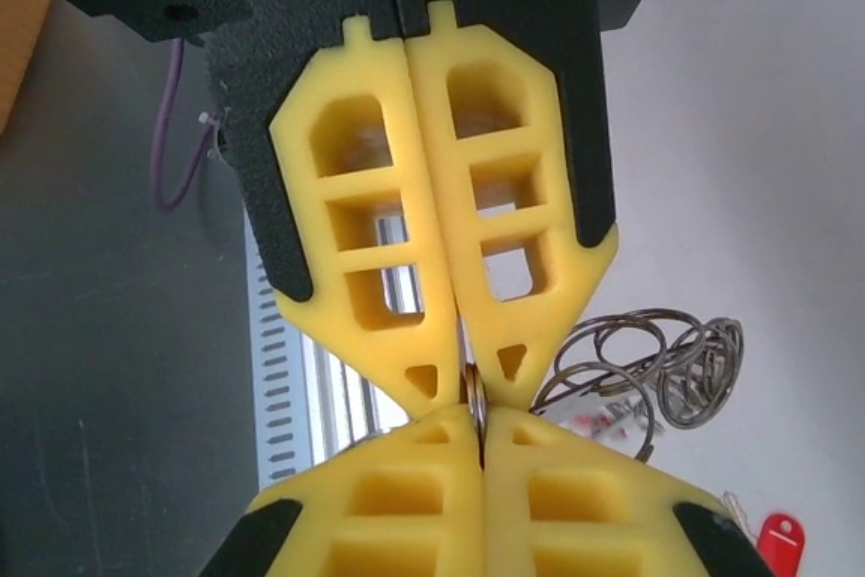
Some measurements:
the red-tagged key seen at (783, 534) axial distance ahead of gripper (millimeters): 147
alignment offset from the gripper's centerline to the red-tagged key seen at (783, 534) (millimeters; positive means right and up): (168, -231)
